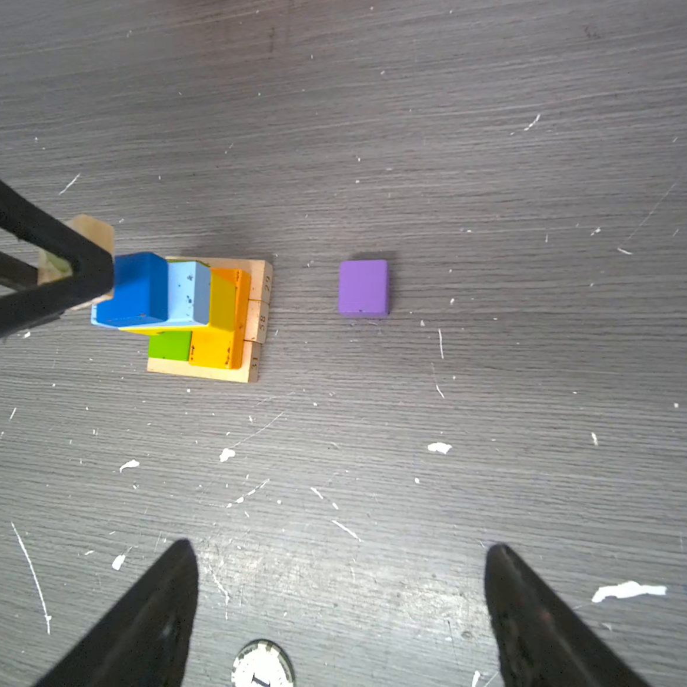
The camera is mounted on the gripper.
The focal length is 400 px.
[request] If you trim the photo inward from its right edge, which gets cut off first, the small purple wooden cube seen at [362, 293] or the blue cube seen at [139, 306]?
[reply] the small purple wooden cube
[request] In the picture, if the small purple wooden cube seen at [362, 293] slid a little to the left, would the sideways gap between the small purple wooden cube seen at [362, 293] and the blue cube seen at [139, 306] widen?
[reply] no
